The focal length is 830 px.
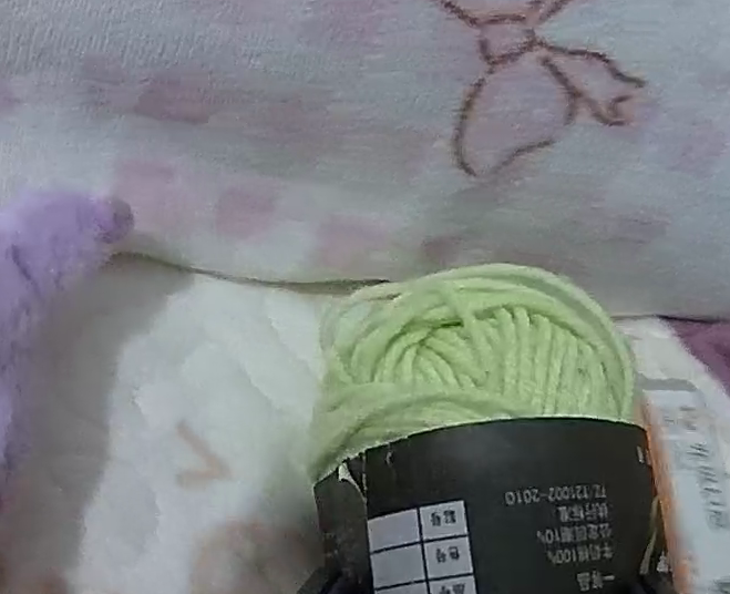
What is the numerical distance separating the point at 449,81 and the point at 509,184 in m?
0.035

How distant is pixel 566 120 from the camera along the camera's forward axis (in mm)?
199

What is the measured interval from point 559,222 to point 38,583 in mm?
158

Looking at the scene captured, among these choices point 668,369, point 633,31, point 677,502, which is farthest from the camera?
point 668,369

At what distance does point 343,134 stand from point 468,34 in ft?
0.117

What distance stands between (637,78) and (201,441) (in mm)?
138

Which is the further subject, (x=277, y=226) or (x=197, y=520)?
(x=277, y=226)

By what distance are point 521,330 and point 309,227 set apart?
0.262 ft

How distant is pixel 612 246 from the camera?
23.3cm

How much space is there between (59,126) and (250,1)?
0.048m

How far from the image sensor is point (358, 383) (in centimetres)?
13.6

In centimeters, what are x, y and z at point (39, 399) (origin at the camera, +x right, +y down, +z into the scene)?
(-7.1, 2.0, 17.0)

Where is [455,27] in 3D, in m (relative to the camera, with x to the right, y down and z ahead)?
(0.019, -0.060, 0.178)

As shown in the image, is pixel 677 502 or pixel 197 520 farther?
pixel 677 502

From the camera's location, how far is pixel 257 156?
188 mm

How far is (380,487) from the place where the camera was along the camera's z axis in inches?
5.19

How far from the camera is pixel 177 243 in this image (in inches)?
7.77

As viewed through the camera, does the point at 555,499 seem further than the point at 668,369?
No

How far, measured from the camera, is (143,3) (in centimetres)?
15.9

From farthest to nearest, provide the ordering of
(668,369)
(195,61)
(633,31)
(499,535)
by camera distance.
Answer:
(668,369)
(633,31)
(195,61)
(499,535)

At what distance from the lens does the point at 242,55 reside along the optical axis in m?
0.170

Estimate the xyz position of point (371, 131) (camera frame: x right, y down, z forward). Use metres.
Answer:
(0.001, -0.038, 0.189)

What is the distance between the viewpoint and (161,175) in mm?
185
